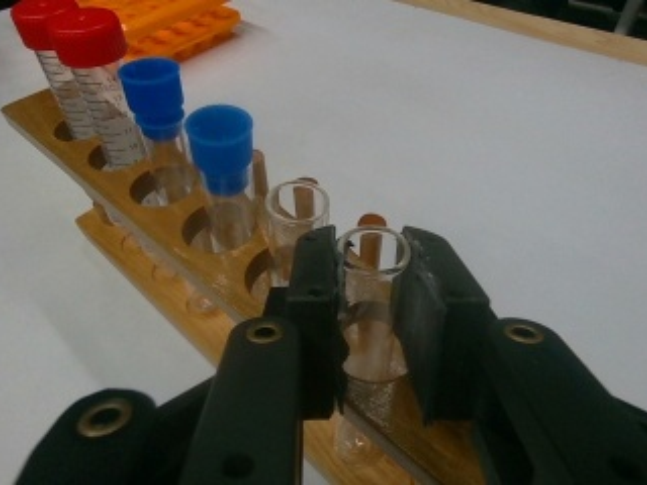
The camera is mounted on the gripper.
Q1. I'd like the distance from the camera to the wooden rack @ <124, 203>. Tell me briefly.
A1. The distance from the camera to the wooden rack @ <124, 203> is 5.8 inches.

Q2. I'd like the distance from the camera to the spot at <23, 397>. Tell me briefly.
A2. The distance from the camera to the spot at <23, 397> is 7.7 inches.

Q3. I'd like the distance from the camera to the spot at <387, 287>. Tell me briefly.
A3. The distance from the camera to the spot at <387, 287> is 3.4 inches.

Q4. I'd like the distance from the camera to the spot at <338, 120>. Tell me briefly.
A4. The distance from the camera to the spot at <338, 120> is 12.7 inches.

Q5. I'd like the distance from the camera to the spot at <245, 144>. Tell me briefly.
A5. The distance from the camera to the spot at <245, 144> is 3.5 inches.

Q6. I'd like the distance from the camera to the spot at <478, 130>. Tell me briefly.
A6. The distance from the camera to the spot at <478, 130> is 12.0 inches.

